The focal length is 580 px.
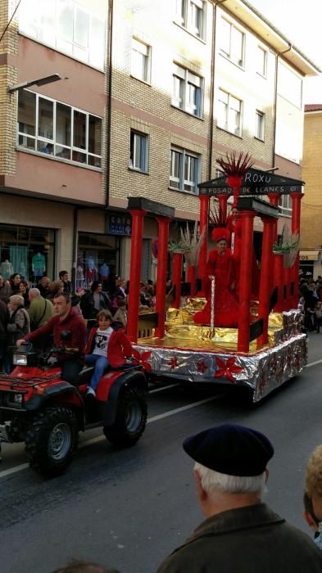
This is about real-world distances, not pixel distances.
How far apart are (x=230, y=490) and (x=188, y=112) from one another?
20878 millimetres

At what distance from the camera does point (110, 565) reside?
382 cm

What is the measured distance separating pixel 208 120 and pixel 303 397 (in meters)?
15.9

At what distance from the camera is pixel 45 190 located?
49.4ft

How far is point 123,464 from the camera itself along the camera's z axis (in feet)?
19.3

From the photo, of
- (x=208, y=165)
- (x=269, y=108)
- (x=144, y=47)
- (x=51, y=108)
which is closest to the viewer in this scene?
(x=51, y=108)

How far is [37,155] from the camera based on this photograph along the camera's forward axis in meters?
14.8

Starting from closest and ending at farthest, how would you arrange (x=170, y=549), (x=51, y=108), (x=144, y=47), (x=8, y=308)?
1. (x=170, y=549)
2. (x=8, y=308)
3. (x=51, y=108)
4. (x=144, y=47)

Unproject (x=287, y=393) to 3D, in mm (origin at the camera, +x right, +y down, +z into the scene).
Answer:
(2135, 1809, 9766)

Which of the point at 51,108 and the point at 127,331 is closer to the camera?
the point at 127,331

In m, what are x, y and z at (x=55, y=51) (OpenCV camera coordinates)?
(-2.80, -6.22, 15.28)

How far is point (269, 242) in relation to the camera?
30.2 feet

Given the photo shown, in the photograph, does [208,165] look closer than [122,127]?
No

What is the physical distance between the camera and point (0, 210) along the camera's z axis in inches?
578

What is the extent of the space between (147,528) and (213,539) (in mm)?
2989

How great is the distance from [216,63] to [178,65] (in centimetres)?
273

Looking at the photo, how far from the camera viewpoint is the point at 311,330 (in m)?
22.4

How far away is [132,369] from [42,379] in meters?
1.41

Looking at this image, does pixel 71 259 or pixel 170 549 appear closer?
pixel 170 549

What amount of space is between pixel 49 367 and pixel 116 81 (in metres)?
13.8

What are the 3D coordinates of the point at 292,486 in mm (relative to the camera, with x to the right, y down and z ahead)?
(1226, 1862, 5363)

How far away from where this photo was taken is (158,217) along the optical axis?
31.4 feet

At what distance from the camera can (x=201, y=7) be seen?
72.5 ft
